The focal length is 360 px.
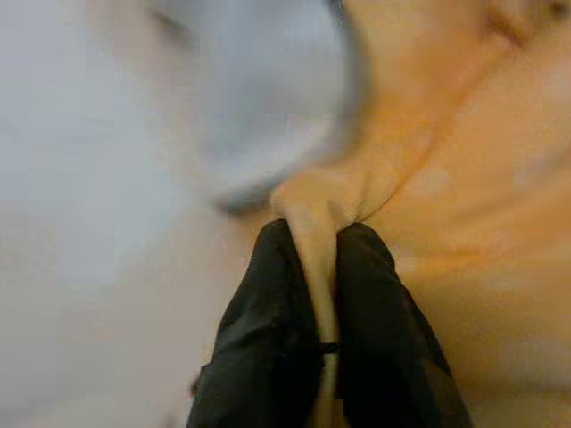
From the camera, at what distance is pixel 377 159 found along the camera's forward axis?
99 millimetres

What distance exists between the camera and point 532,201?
8.9cm

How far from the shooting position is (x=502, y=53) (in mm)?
104

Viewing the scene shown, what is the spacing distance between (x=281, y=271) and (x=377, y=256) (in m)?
0.022

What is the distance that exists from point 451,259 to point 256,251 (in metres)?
0.048

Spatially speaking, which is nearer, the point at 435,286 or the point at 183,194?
the point at 435,286

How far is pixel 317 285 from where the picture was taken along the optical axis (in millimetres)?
69

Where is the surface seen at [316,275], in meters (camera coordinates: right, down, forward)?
(0.006, 0.012, 0.070)

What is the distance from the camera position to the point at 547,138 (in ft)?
0.302

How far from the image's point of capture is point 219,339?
6.3 cm

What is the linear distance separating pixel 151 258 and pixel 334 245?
0.253 ft

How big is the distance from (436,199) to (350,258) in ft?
0.119

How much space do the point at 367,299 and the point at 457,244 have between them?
0.037 meters

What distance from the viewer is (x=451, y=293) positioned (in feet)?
0.269

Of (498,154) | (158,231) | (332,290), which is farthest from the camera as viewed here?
(158,231)

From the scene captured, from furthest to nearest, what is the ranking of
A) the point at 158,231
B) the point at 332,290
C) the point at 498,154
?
the point at 158,231 > the point at 498,154 > the point at 332,290

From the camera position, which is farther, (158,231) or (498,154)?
(158,231)

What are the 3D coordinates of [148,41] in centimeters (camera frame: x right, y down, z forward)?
(-6.0, -7.5, 15.6)

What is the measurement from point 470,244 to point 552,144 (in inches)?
1.34

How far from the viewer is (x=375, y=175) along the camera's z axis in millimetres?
96

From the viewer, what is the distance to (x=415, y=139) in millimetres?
102

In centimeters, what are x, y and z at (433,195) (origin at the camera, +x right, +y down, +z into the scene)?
(3.8, -0.5, 9.5)

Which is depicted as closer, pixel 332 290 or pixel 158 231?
pixel 332 290
